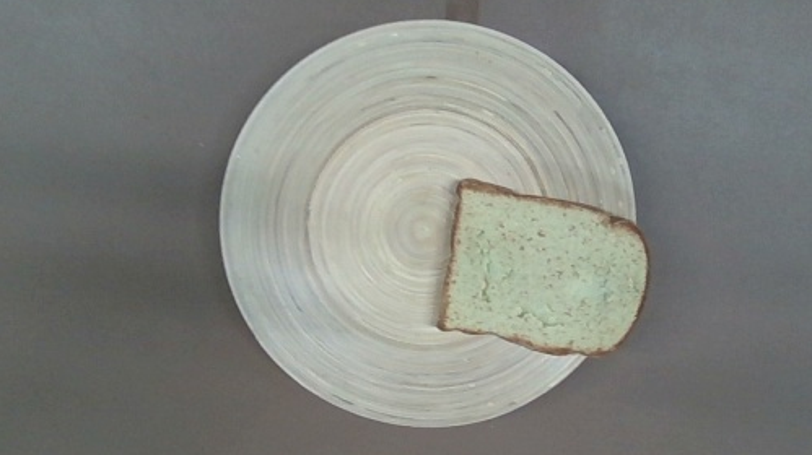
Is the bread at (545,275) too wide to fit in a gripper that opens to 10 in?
Nope
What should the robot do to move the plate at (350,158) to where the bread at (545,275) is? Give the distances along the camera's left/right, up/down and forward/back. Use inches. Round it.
6 right; 3 down; 1 back
